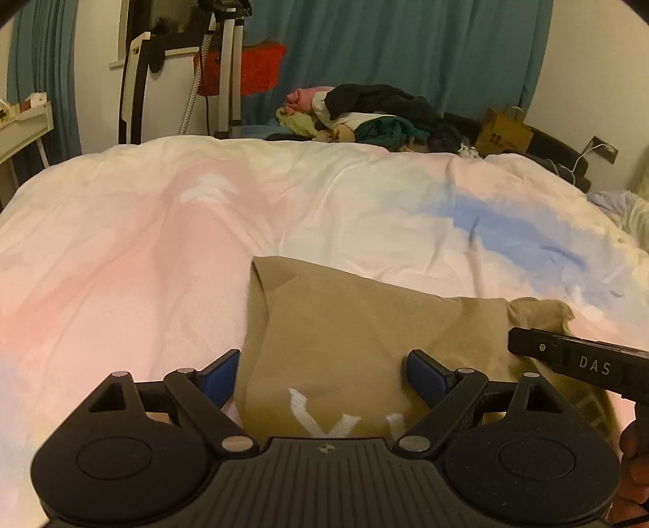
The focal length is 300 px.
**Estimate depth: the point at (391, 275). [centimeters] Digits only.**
28.3

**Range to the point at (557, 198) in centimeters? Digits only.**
51.8

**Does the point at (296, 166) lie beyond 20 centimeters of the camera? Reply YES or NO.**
YES

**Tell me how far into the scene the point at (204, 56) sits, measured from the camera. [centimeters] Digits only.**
73.6

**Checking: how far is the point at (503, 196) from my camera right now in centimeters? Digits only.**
47.2

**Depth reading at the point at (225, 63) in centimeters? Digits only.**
70.9

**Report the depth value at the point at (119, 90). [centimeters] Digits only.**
104.1

